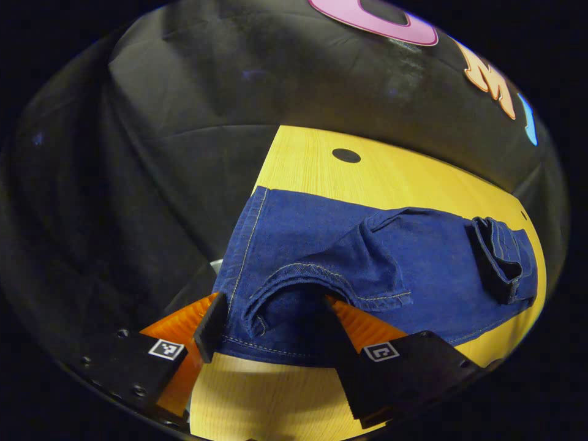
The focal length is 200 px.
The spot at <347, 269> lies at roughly 17.5 cm from the camera.
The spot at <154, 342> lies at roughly 5.5 cm from the camera.
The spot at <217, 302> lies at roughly 11.9 cm from the camera.
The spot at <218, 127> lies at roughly 40.7 cm from the camera.
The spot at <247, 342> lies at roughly 12.1 cm from the camera.
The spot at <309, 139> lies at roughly 39.0 cm from the camera.
